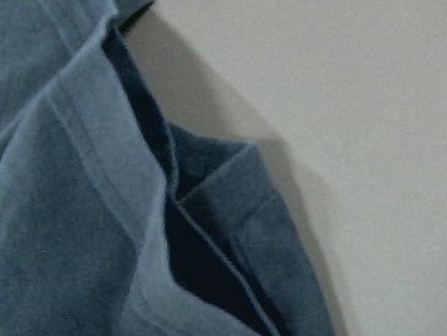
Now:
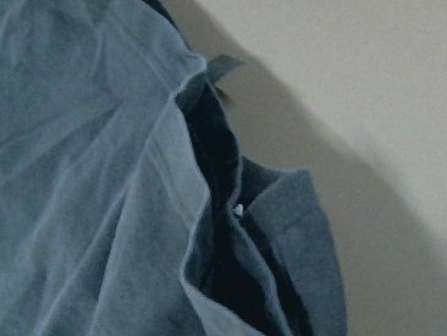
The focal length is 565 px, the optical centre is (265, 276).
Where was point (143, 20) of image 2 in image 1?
out of view
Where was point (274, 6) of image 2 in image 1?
out of view
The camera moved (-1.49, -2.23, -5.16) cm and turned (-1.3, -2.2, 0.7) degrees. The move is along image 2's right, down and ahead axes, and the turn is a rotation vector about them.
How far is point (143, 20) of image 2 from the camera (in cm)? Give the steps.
Match in image 1: out of view, so can't triangulate
Depth by eye ~ 26.5 cm
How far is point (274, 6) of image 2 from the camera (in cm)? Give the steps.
Match in image 1: out of view, so can't triangulate
Depth by eye ~ 26.1 cm
